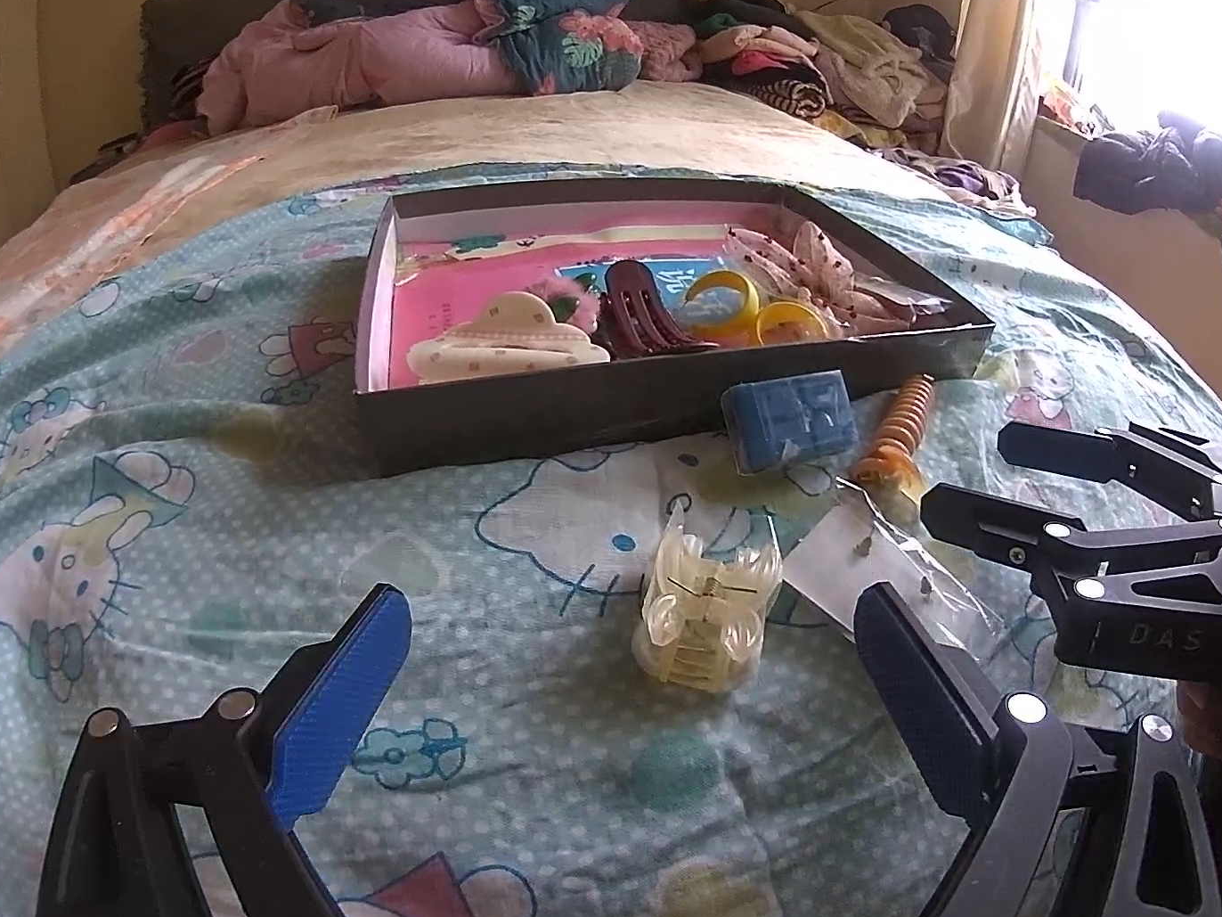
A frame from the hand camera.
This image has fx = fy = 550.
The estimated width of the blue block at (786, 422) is 3 cm.
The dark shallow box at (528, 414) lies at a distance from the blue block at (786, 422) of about 9 cm.
